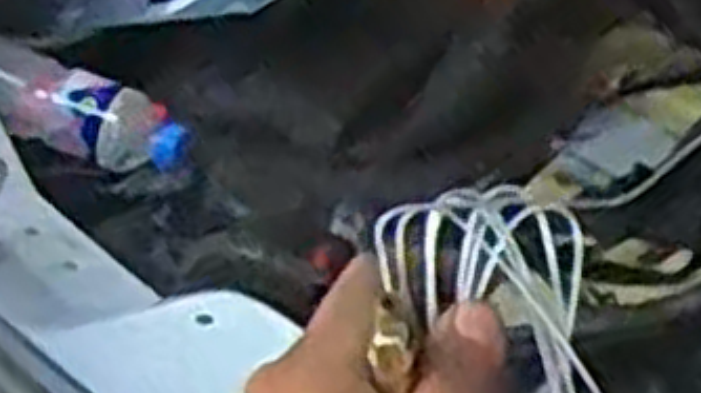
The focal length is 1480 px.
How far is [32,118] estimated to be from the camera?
100.7 cm

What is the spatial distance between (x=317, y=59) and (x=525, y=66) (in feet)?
0.598

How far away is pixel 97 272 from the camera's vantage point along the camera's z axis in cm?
75.9

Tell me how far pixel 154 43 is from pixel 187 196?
0.199m

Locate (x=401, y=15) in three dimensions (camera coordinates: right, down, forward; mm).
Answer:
(41, -144, 1182)

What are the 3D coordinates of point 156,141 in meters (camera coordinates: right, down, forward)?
(-0.135, -0.038, 1.018)

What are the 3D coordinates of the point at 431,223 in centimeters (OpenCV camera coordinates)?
(2.6, 0.9, 48.7)

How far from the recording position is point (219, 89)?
3.854 feet

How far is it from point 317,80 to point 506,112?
6.99 inches

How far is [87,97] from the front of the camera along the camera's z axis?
101.4 cm

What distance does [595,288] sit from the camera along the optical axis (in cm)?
98.8

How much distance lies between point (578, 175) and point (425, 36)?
0.171 meters

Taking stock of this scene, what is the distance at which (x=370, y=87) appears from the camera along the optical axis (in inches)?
47.20

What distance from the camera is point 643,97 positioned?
115.0cm

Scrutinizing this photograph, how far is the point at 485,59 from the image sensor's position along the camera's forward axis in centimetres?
121.9

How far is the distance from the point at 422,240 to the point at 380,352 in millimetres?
58

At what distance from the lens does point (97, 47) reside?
44.66 inches
